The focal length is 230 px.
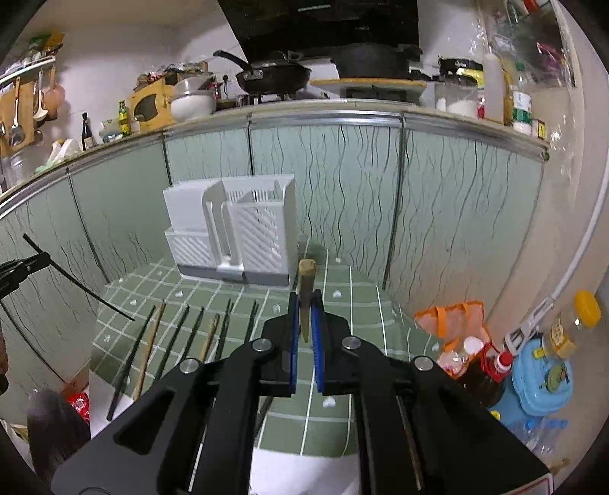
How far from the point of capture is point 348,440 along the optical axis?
186mm

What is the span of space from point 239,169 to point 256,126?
6.39 inches

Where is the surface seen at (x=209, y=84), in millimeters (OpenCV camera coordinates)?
(-345, -591, 670)

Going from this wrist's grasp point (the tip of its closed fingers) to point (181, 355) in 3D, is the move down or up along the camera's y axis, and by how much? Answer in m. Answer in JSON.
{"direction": "down", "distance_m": 0.129}

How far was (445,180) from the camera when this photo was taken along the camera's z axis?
1.634 feet

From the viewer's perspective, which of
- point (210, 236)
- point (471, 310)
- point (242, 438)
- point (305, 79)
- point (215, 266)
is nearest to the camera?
point (242, 438)

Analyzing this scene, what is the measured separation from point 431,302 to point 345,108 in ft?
2.14

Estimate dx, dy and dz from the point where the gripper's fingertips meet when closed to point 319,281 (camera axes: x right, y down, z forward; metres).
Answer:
(0.032, 0.036, 0.306)

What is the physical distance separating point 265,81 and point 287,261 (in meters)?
0.76

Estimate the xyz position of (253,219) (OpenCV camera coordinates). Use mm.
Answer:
(-73, -36, 344)

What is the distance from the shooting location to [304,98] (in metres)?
1.05

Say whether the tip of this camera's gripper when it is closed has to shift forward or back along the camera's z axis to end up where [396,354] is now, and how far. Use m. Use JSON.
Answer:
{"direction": "forward", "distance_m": 0.151}

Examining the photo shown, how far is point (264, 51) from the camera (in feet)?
3.02

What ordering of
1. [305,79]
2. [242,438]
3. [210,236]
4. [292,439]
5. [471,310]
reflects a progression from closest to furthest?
[242,438] < [292,439] < [210,236] < [471,310] < [305,79]

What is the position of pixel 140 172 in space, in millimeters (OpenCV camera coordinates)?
(-646, -283, 741)

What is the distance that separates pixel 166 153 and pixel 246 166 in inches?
16.94

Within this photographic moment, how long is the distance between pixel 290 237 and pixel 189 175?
68.2cm

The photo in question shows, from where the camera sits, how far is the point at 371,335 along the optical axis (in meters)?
0.32

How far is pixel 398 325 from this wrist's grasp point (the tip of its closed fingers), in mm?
253

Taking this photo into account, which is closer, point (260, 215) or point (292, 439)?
point (292, 439)

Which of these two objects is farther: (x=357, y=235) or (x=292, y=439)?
(x=357, y=235)

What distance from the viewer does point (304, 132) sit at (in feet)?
1.96

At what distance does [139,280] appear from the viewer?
430 millimetres

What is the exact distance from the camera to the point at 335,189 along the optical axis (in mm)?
649

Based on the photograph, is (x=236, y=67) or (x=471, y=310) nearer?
(x=471, y=310)

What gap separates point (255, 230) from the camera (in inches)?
13.92

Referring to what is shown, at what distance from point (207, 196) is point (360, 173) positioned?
0.41 metres
